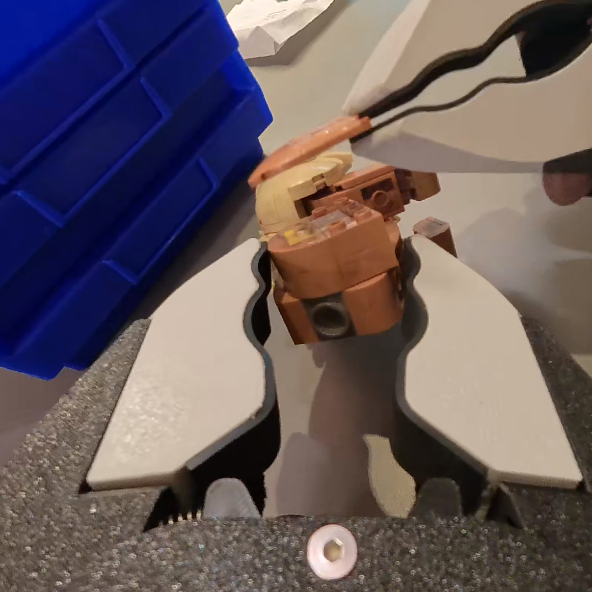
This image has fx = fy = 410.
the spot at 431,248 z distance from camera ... 11.3 cm
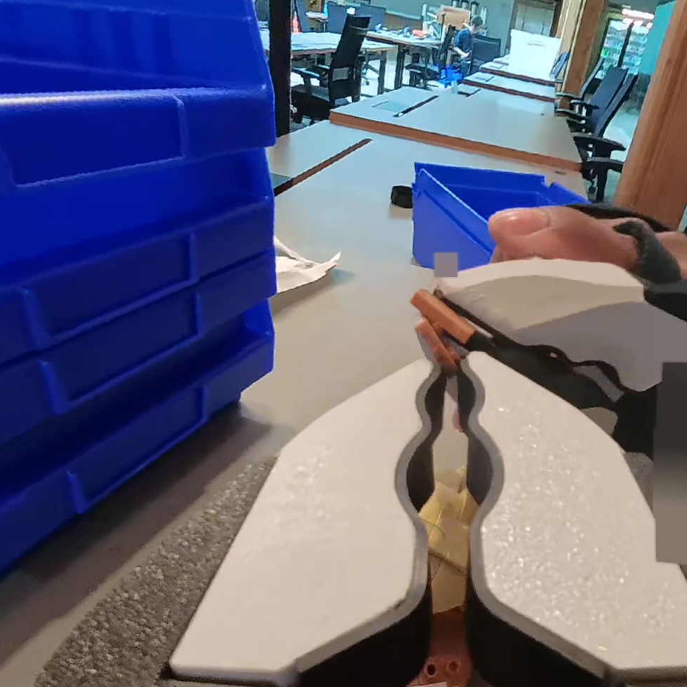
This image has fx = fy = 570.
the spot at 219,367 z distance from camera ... 31.5 cm
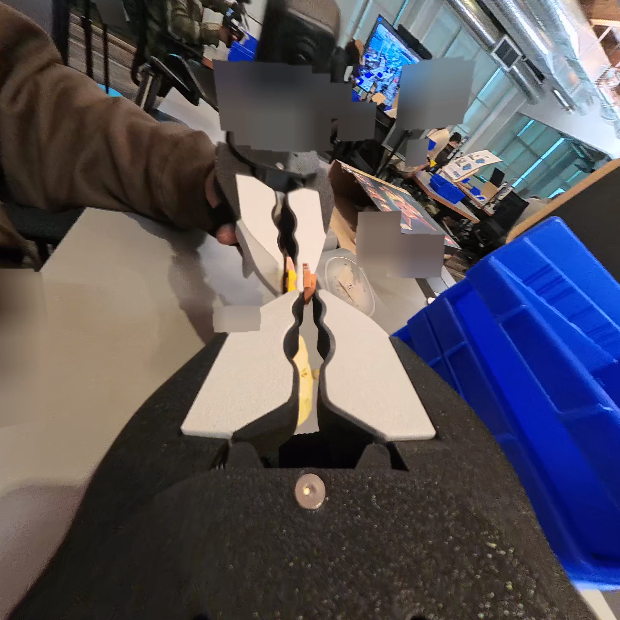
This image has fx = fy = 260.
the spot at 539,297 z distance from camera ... 26.1 cm
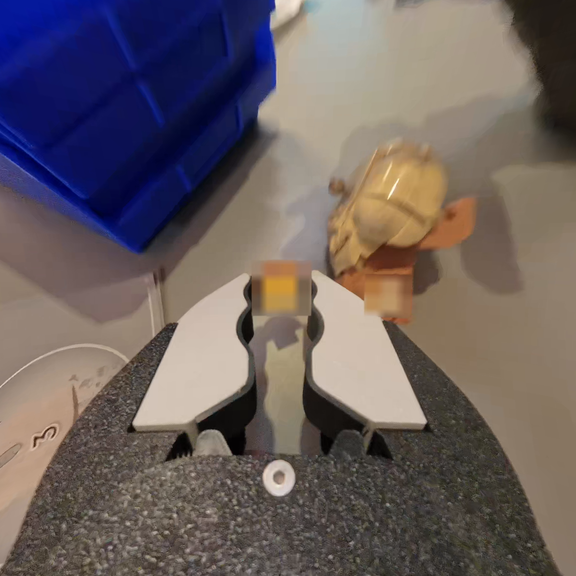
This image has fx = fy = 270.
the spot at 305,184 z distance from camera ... 24.2 cm
